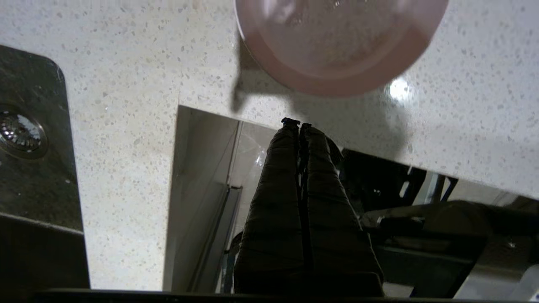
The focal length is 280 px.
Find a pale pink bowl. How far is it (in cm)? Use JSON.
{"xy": [336, 42], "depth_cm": 20.3}
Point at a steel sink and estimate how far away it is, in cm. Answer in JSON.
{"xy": [25, 134], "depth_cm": 52.0}
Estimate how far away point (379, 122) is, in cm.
23.3
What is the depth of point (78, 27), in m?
0.211
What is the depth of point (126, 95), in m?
0.237
